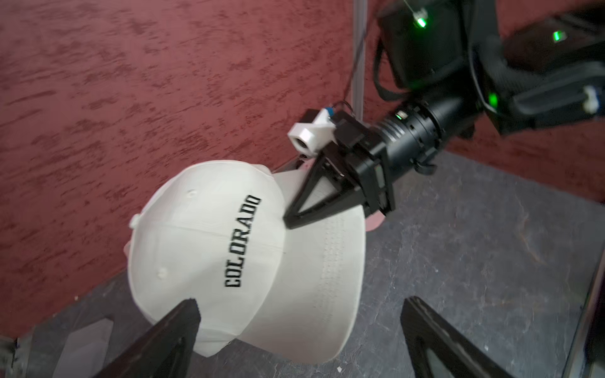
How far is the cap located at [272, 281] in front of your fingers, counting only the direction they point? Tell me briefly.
7.8 cm more.
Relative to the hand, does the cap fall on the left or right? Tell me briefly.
Confirmed: left.
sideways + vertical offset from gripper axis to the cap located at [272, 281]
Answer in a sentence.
Move 2.6 cm to the left and 7.5 cm down.
